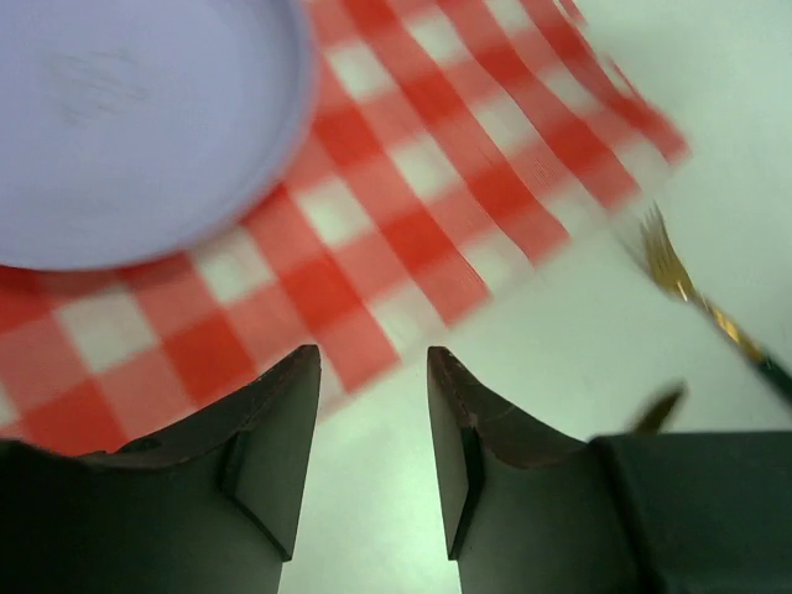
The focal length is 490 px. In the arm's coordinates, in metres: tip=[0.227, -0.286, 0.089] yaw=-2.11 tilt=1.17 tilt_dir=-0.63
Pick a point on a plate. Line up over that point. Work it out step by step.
Plate: pixel (155, 114)
Where the gripper would land: (351, 382)
Error right in the picture ≈ -0.096 m
Error up in the picture ≈ 0.122 m
Picture right, in the arm's axes = (cos(yaw), sin(yaw)) = (cos(-2.11), sin(-2.11)) = (-0.513, -0.858)
Picture up, in the arm's axes = (-sin(yaw), cos(yaw)) = (0.858, -0.513)
Move = error right × picture right + error up × picture up = -0.096 × (-0.513, -0.858) + 0.122 × (0.858, -0.513) = (0.154, 0.020) m
Goal = tip + move = (0.227, -0.286) + (0.154, 0.020) = (0.381, -0.266) m
Length of the move = √(0.154² + 0.020²) = 0.155 m
Lined up to begin with (within 0.02 m)? 0.155 ≥ 0.02, so no
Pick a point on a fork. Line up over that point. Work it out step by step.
Fork: pixel (666, 269)
Where the gripper would land: (351, 382)
Error right in the picture ≈ 0.188 m
Error up in the picture ≈ 0.073 m
Picture right, in the arm's axes = (cos(yaw), sin(yaw)) = (cos(-2.11), sin(-2.11)) = (-0.513, -0.858)
Picture up, in the arm's axes = (-sin(yaw), cos(yaw)) = (0.858, -0.513)
Move = error right × picture right + error up × picture up = 0.188 × (-0.513, -0.858) + 0.073 × (0.858, -0.513) = (-0.034, -0.199) m
Goal = tip + move = (0.227, -0.286) + (-0.034, -0.199) = (0.193, -0.485) m
Length of the move = √((-0.034)² + (-0.199)²) = 0.202 m
Lined up to begin with (within 0.02 m)? 0.202 ≥ 0.02, so no
